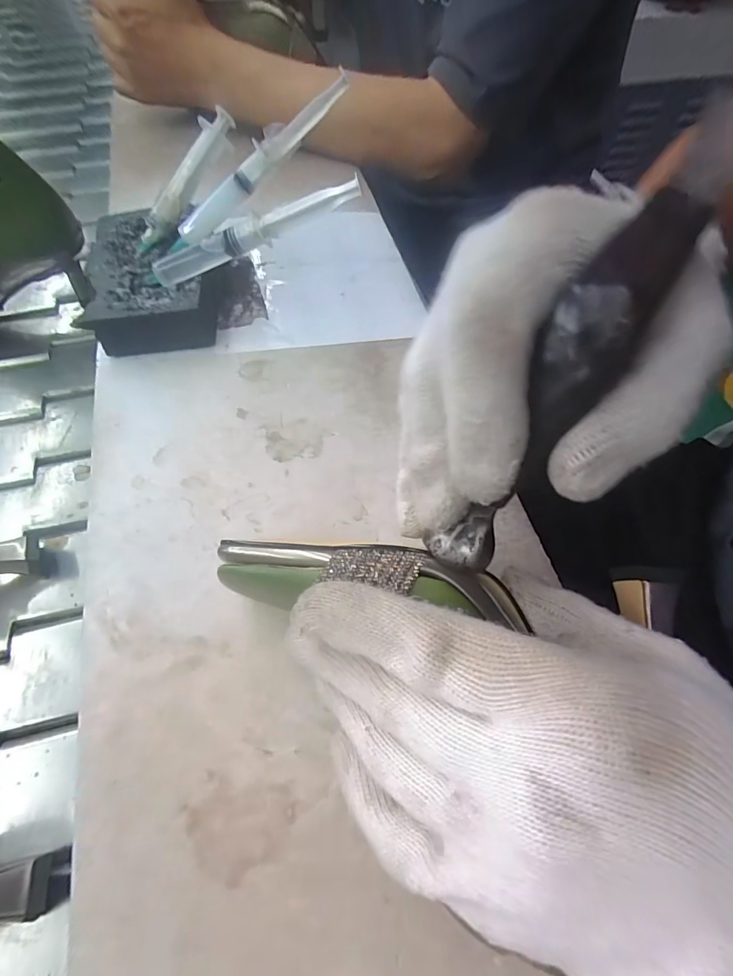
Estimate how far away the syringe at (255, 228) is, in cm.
28.5
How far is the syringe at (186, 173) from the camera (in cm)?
31.2
